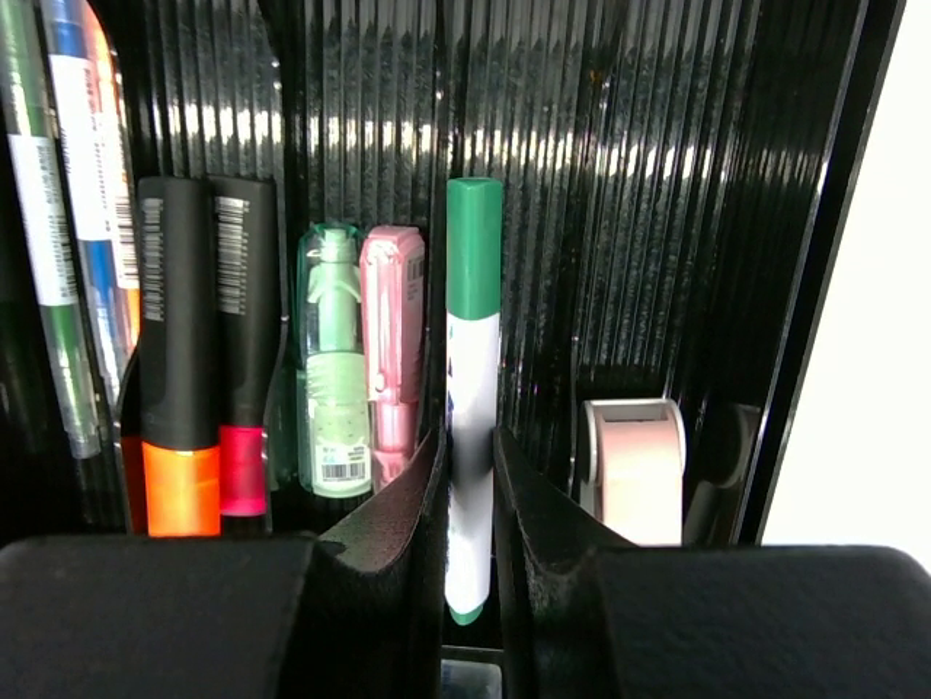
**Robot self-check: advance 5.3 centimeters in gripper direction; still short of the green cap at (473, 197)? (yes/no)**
no

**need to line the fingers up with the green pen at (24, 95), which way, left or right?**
Left, as far as I can tell.

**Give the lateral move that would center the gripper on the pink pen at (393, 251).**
Probably 2.0 centimeters to the left.

